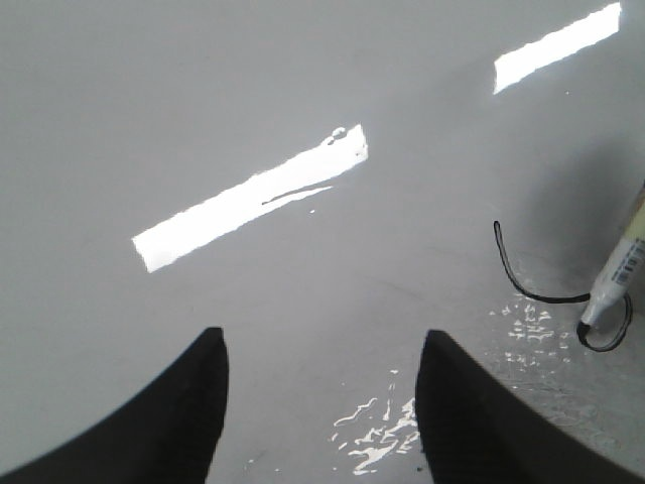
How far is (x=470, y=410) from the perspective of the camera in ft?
0.274

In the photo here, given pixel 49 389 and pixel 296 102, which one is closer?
pixel 49 389

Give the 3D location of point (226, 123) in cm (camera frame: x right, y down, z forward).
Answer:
(-5.5, -5.6, 28.3)

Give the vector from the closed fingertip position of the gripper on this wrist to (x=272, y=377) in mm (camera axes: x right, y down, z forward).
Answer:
(-23, 38, 110)

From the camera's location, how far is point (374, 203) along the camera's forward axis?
0.278 m

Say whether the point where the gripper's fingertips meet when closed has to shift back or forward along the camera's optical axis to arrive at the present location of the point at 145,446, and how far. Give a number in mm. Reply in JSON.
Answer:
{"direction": "back", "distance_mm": 49}

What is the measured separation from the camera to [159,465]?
0.070 metres

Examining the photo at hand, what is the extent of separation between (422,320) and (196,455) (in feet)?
0.582

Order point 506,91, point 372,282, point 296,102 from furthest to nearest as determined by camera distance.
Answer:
point 506,91 → point 296,102 → point 372,282

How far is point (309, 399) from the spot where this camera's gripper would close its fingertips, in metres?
0.119

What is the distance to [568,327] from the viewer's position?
0.869 feet

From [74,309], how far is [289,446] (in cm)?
11.4

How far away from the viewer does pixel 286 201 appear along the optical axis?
0.269 m

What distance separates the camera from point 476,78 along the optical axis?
335 millimetres

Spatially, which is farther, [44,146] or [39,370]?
[44,146]

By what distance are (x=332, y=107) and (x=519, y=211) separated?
0.418 feet

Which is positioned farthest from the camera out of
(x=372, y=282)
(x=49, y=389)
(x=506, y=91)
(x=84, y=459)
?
(x=506, y=91)

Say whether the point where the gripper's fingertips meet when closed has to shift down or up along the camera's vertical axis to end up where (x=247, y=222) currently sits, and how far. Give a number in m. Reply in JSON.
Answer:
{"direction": "up", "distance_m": 0.033}

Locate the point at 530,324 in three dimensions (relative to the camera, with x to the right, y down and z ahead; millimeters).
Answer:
(109, 53, 262)

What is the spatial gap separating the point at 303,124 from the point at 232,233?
82 mm

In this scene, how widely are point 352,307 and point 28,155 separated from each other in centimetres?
18.1

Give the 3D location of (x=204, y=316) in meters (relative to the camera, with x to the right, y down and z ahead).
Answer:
(-0.056, 0.044, 0.234)

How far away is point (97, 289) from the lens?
23.1 centimetres

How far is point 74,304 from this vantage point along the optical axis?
8.93 inches

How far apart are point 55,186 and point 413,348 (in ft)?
0.639

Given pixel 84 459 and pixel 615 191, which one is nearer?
pixel 84 459

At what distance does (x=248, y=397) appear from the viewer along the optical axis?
222 millimetres
